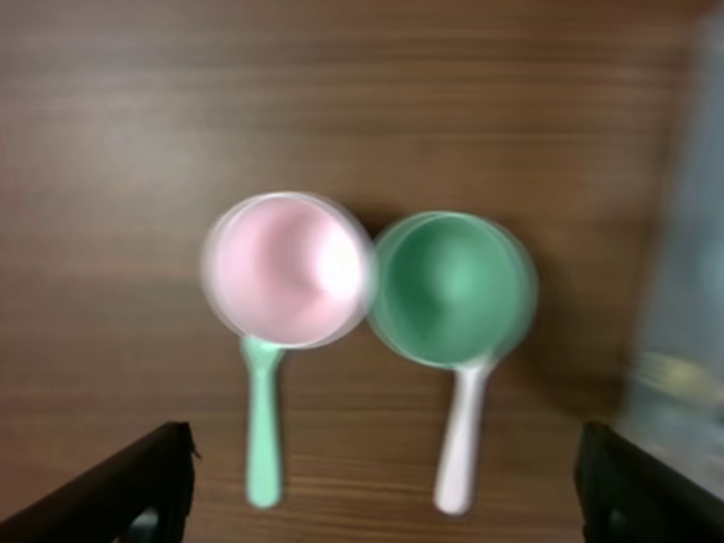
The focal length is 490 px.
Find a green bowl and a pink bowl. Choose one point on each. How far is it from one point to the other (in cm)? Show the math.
Green bowl: pixel (453, 309), depth ≈ 31.6 cm
Pink bowl: pixel (288, 246), depth ≈ 31.9 cm
Difference across the image ≈ 11.4 cm
Depth difference = 31.9 − 31.6 = 0.3 cm
Distance = √(difference across the image² + depth difference²) = √(11.4² + 0.3²) = 11.4 cm
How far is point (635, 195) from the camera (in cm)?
31.9
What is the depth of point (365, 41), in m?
0.30
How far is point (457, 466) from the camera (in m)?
0.34
